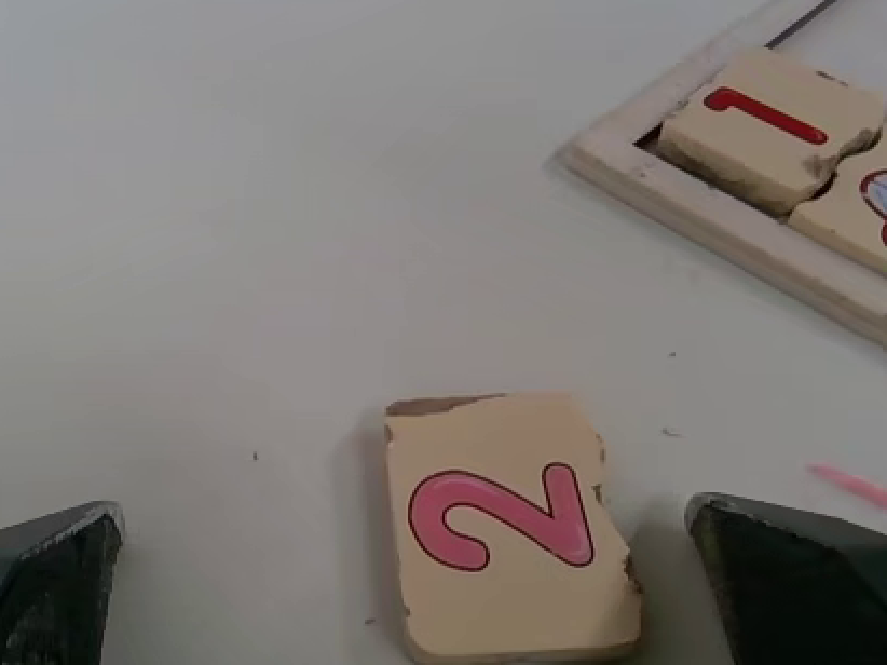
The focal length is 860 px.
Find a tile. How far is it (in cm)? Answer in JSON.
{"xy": [514, 571], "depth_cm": 9.9}
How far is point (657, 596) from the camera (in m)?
0.101
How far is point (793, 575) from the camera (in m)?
0.080
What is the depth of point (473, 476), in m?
0.105
